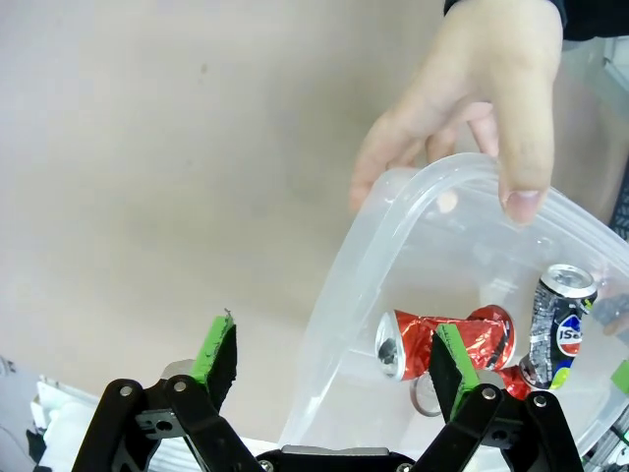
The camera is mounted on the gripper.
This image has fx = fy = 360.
[INFO] pixel 95,364 vs pixel 75,107 farther: Pixel 95,364
[INFO] pixel 204,151 distance from viewpoint: 31.7 centimetres
[INFO] estimated 3D distance, pixel 75,107 to pixel 104,185: 8.9 centimetres
[INFO] pixel 204,151 to pixel 95,364 straight line: 30.3 centimetres
